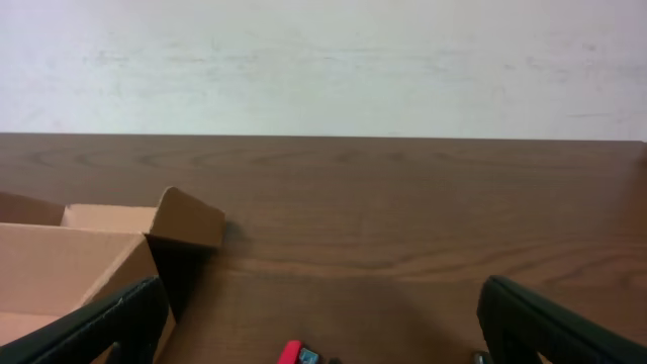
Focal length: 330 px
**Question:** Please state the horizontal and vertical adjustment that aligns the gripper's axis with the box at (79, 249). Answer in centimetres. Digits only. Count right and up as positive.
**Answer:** [-18.2, -7.7]

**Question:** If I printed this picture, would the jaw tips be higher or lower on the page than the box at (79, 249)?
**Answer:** lower

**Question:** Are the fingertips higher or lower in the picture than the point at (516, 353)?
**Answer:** higher

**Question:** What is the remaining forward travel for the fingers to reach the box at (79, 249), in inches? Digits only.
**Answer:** 5.0

